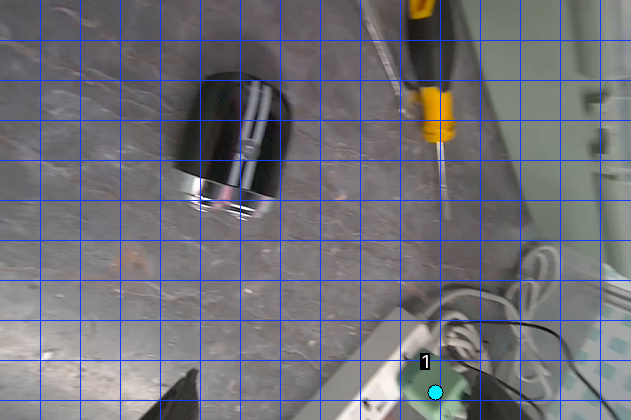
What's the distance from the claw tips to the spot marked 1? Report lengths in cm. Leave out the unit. 21.6
